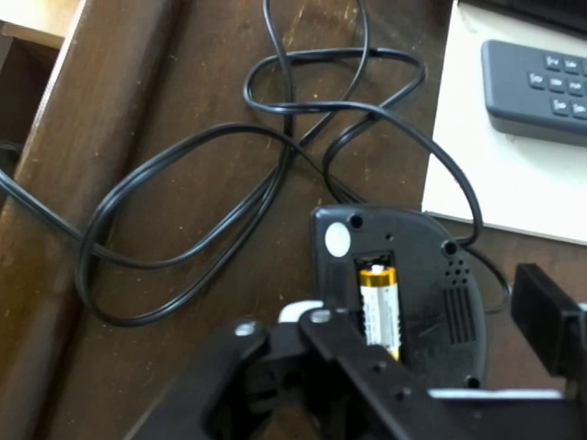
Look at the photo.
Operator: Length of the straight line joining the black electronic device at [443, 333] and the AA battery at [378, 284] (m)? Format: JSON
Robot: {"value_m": 0.033}
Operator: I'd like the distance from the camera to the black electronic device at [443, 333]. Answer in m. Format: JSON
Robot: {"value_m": 0.184}
